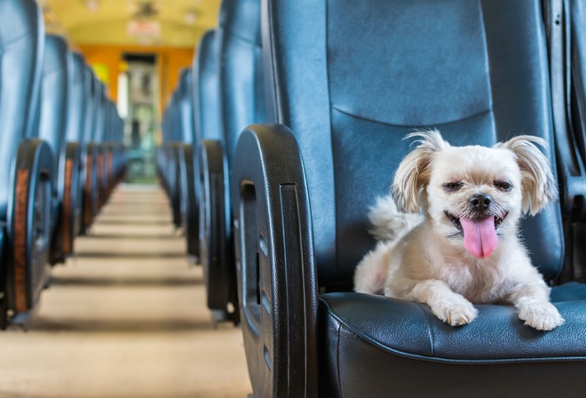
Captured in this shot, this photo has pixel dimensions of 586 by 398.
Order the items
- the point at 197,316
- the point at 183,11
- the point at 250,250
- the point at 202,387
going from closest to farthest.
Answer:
the point at 250,250, the point at 202,387, the point at 197,316, the point at 183,11

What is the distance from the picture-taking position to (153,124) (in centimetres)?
1808

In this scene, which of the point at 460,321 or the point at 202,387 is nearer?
the point at 460,321

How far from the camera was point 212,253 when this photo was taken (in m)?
2.01

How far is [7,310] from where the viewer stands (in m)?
1.95

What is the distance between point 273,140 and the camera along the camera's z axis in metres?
1.09

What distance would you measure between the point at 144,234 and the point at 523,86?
401cm

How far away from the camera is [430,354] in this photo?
3.01 ft

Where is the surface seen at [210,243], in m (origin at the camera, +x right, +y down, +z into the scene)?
(-0.25, 0.14, 2.00)

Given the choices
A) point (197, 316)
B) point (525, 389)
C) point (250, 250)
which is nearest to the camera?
point (525, 389)

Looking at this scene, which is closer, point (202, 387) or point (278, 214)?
point (278, 214)

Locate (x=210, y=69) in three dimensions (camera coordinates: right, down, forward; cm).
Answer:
(-37, -58, 300)

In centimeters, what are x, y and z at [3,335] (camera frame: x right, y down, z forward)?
(-97, 46, 223)

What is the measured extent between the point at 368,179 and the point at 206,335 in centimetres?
110

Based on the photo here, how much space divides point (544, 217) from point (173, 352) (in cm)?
124

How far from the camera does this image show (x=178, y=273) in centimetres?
354

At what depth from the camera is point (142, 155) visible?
57.0 feet

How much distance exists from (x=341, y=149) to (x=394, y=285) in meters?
0.37

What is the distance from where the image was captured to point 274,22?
1433 millimetres

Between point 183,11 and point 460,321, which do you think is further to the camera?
point 183,11

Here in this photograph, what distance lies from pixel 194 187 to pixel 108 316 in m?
0.63

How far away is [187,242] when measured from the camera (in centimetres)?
292

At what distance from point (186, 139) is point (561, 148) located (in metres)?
3.92
